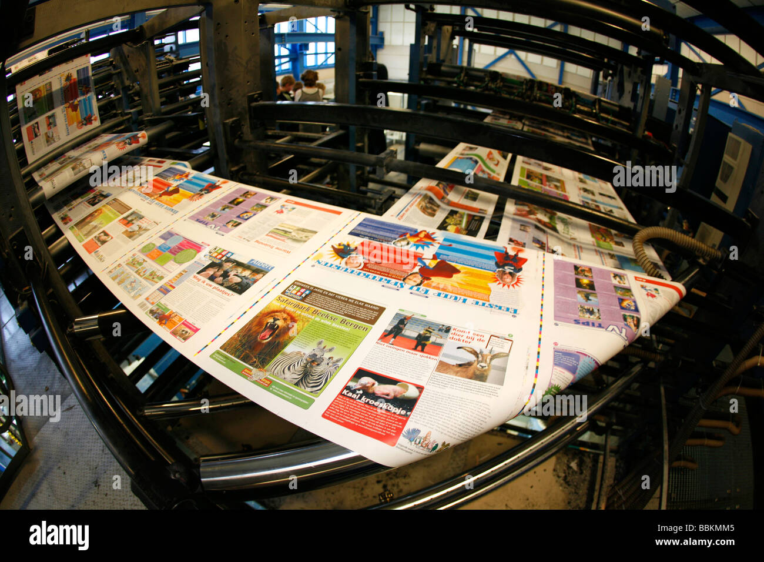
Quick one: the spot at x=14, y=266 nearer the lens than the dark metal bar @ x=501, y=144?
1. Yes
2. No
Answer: 1
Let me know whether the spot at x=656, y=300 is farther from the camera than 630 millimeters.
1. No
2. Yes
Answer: 2
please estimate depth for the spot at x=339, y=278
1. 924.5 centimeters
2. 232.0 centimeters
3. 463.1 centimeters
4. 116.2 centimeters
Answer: 4
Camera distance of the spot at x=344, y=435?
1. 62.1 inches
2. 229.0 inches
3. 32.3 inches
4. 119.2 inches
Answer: 3
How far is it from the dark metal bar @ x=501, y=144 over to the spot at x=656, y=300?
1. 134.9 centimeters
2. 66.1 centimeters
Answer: 2
